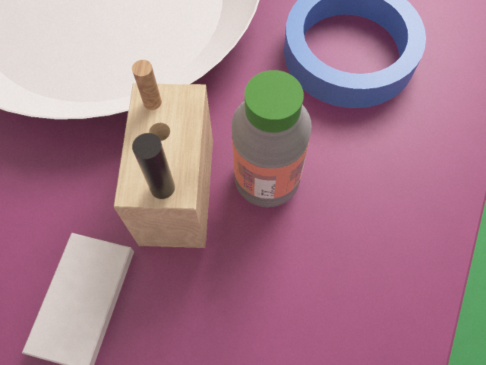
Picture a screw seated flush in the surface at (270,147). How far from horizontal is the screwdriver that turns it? 26 degrees
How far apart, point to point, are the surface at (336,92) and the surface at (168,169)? 160 mm
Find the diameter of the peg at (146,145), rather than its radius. 13 mm
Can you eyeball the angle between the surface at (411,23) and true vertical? 90 degrees
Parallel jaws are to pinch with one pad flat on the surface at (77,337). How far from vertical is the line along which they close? 0 degrees
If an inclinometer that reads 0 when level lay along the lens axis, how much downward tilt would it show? 65 degrees
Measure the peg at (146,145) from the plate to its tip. 46 mm
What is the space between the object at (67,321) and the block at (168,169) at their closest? 5 mm
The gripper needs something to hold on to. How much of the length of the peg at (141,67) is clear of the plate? 32 mm
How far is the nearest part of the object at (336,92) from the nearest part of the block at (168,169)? 79 mm
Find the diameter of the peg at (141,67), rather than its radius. 11 mm
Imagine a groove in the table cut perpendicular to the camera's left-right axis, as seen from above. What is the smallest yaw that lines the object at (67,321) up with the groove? 15 degrees
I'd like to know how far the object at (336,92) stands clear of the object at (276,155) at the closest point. 51 mm
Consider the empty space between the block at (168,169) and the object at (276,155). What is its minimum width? 16 mm
